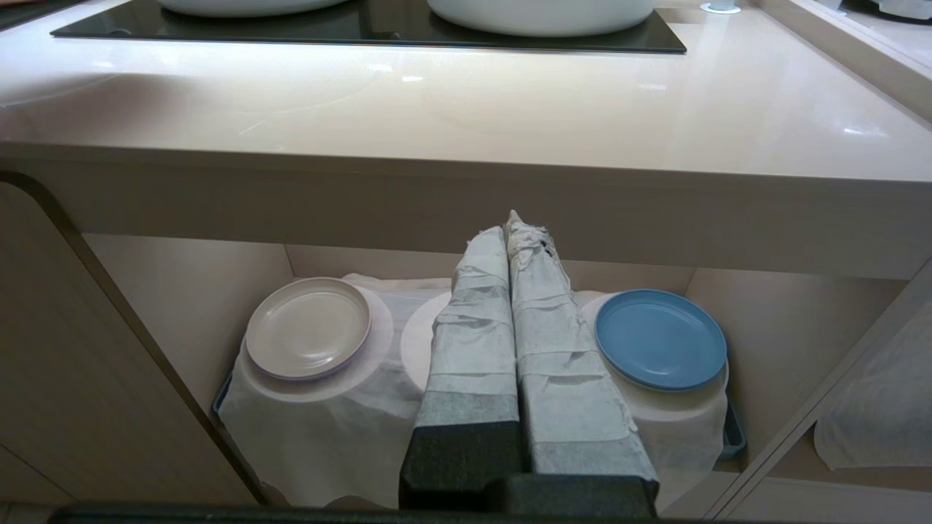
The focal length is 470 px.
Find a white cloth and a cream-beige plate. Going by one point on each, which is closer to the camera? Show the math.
White cloth: at (875, 426), depth ≈ 67.5 cm
Cream-beige plate: at (309, 322), depth ≈ 75.9 cm
Compare the depths: 67.5 < 75.9
Answer: white cloth
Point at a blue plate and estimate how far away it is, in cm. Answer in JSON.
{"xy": [658, 335], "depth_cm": 74.3}
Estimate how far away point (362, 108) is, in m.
0.421
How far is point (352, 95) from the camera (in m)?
0.444
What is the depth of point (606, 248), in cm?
40.6
